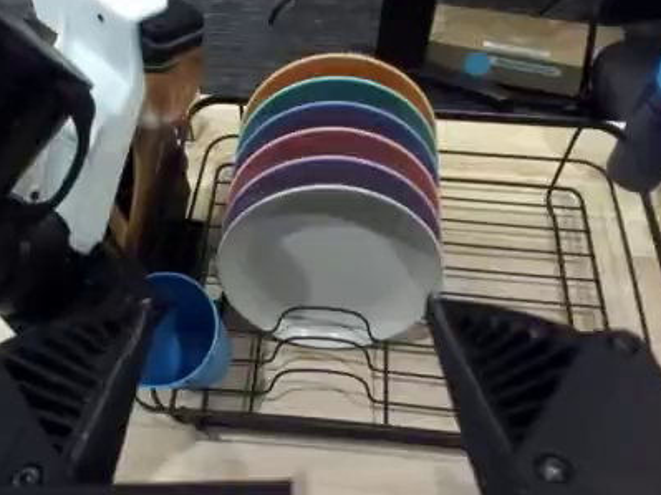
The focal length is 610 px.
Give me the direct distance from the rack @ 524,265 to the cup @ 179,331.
about 338 mm
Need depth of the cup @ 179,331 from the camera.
about 447 mm
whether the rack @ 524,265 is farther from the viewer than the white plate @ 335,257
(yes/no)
yes
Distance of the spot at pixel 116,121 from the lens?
about 272 mm
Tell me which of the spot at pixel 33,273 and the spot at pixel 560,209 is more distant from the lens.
the spot at pixel 560,209
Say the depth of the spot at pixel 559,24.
about 1543 mm
